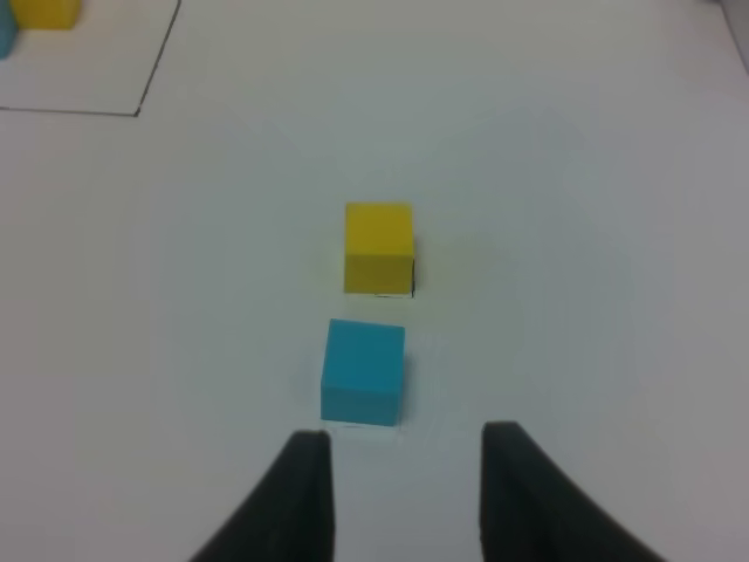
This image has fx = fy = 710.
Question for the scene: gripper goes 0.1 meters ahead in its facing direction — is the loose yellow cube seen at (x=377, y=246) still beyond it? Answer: Yep
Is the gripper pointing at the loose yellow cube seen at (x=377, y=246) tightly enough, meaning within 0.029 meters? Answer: Nope
